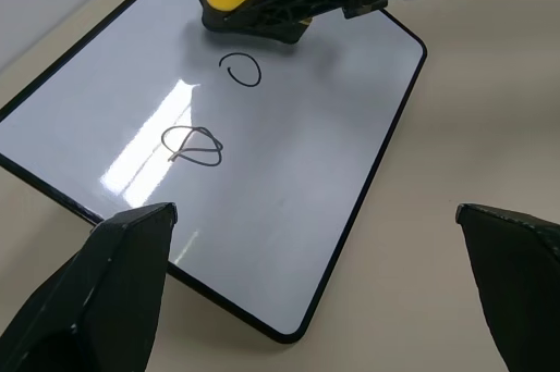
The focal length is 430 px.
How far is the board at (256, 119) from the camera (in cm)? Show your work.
True size ≈ 19.2 cm
Edges: (101, 20), (366, 190)
Apparent size = √((366 − 101)² + (190 − 20)²) = 315 px
Depth = focal length × true size / apparent size = 430 × 19.2 / 315 = 26.2 cm
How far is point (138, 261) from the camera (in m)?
0.080
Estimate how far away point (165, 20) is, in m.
0.261
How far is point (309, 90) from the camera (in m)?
0.291
